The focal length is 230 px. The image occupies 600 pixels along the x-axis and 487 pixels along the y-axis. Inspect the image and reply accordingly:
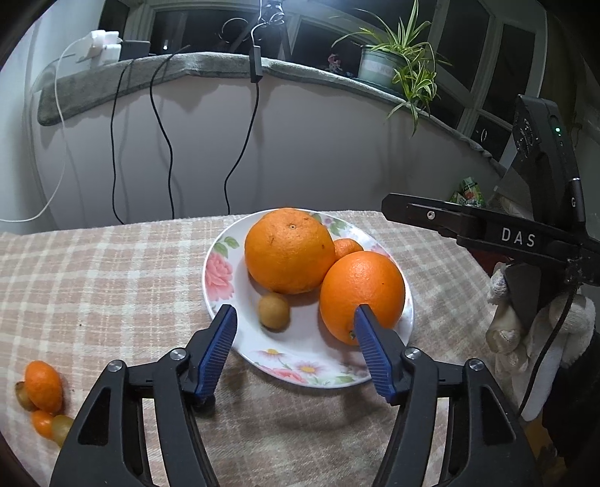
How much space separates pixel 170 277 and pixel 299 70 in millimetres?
368

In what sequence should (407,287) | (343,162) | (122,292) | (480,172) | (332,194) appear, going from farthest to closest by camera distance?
1. (480,172)
2. (332,194)
3. (343,162)
4. (407,287)
5. (122,292)

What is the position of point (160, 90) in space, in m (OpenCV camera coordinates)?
(-0.215, -0.253, 0.254)

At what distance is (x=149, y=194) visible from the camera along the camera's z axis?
37.4 cm

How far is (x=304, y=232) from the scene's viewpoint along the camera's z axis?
0.553ft

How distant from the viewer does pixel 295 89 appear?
331 mm

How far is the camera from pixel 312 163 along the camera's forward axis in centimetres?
45.5

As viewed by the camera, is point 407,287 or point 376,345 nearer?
point 376,345

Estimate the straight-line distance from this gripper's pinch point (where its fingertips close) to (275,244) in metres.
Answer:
0.051

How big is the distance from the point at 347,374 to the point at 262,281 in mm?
91

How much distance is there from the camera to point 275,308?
158mm

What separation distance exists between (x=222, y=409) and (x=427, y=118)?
650 mm

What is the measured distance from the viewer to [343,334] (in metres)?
0.143

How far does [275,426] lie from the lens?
119 millimetres

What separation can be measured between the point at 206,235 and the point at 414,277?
0.825 feet

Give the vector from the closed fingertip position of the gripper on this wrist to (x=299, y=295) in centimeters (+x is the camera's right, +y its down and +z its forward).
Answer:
(0.3, 0.5, 6.7)

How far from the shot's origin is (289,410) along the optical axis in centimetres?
12.9

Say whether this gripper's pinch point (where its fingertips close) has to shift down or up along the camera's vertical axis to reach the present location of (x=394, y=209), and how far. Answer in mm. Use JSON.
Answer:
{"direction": "up", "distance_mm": 61}

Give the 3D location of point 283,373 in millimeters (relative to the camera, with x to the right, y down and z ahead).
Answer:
(-7, 72, 119)

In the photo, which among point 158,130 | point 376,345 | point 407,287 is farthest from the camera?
point 158,130

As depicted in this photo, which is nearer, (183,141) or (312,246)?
(312,246)

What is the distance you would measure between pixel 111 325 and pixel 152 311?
41 mm

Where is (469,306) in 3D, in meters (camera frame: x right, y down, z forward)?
(0.234, 0.078, 0.240)

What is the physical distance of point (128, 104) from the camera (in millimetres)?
243

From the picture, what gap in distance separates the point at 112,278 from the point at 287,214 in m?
0.173

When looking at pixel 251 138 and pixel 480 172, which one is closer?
pixel 251 138

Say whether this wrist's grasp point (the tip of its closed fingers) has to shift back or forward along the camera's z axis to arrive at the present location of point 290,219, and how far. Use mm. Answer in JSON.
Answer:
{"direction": "forward", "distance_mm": 45}
